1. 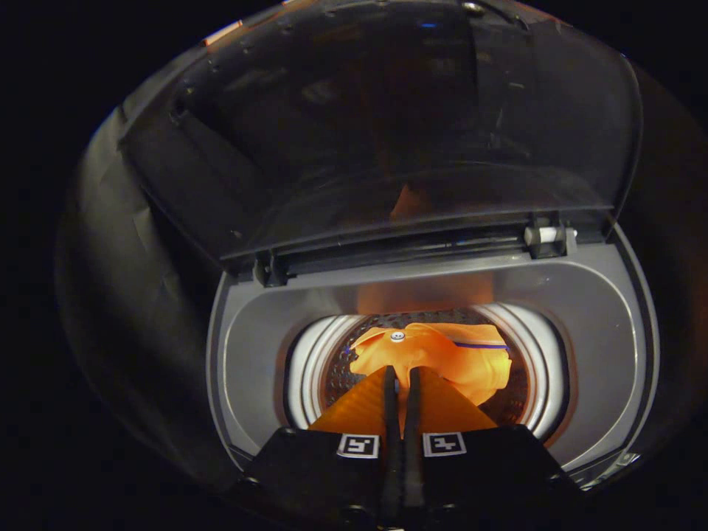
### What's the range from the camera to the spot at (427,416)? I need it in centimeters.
8.2 centimeters

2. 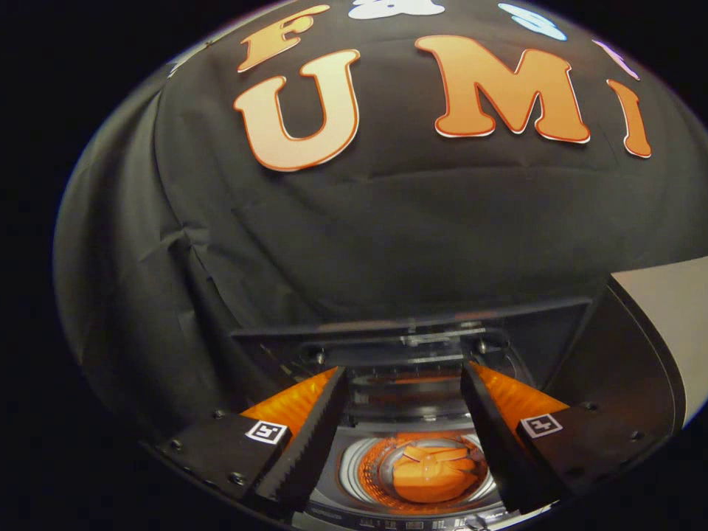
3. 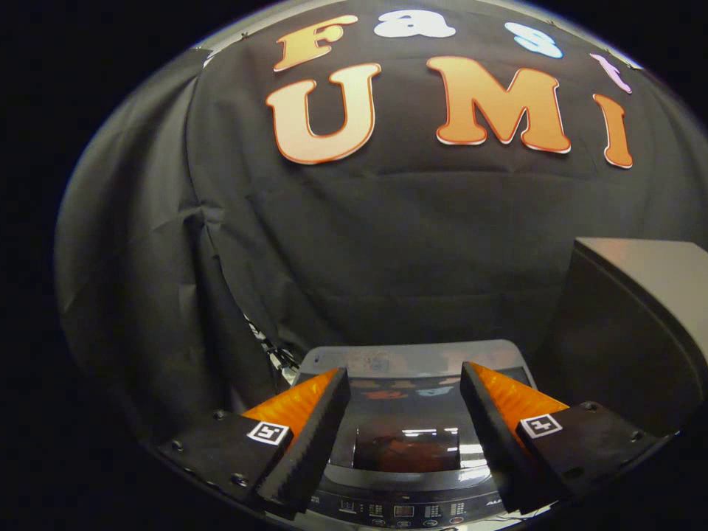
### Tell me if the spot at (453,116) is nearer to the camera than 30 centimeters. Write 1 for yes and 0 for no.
0

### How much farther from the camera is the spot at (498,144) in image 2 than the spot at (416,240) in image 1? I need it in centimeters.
19.0 centimeters

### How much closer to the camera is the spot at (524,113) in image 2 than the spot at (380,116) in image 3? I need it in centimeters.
19.2 centimeters

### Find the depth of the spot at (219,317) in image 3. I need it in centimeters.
72.9 centimeters

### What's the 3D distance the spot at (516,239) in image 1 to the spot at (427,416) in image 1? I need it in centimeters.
15.1 centimeters

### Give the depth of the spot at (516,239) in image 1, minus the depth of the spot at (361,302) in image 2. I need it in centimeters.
-58.1 centimeters

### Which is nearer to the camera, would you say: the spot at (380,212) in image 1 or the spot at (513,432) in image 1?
the spot at (513,432) in image 1

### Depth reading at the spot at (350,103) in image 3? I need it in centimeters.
49.0 centimeters

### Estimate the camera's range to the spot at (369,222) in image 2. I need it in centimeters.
56.4 centimeters

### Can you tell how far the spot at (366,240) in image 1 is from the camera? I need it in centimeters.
19.0 centimeters

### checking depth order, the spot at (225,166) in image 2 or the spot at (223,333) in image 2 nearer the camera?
the spot at (225,166) in image 2

